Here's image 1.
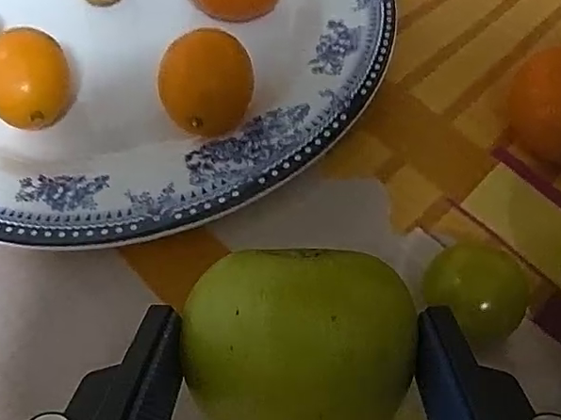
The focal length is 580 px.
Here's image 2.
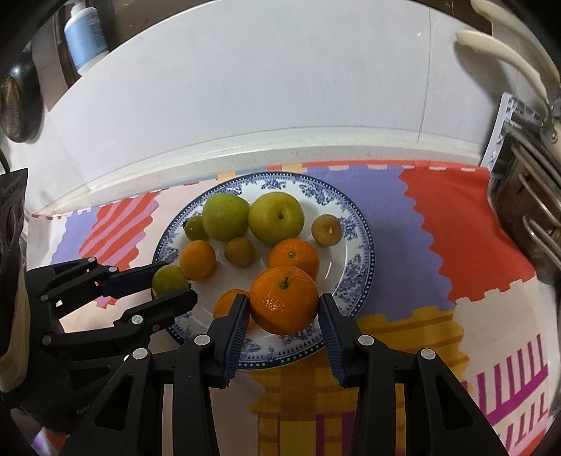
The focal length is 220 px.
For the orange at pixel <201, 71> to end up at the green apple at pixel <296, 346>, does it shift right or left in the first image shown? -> right
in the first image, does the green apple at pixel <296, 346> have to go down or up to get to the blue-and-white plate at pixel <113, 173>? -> up
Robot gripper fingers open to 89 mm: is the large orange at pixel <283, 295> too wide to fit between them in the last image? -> no
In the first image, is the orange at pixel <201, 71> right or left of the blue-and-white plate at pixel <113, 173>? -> right
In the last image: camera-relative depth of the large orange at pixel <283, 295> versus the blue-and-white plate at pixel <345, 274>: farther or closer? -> closer
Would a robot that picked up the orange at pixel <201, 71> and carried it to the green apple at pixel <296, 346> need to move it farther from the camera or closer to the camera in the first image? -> closer
